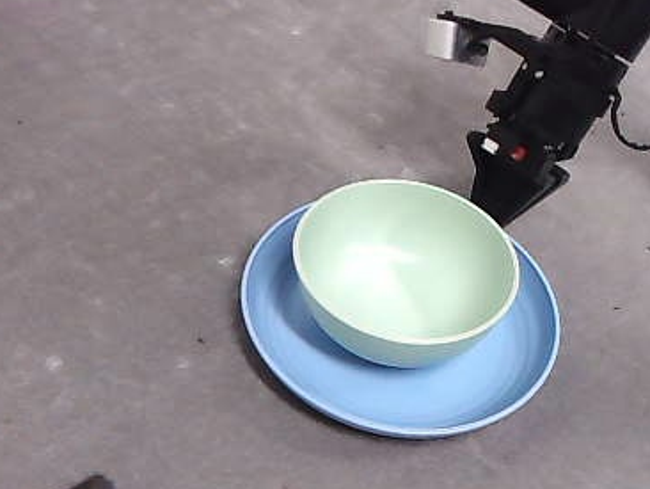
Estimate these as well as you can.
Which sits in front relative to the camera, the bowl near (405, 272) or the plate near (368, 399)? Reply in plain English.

The plate is the nearer one.

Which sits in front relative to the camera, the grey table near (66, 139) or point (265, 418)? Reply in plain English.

Point (265, 418) is the nearer one.

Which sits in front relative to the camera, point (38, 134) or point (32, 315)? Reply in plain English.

Point (32, 315) is the nearer one.

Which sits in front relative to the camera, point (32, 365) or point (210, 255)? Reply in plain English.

Point (32, 365) is the nearer one.

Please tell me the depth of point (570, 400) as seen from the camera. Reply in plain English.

It's roughly 487 mm from the lens.

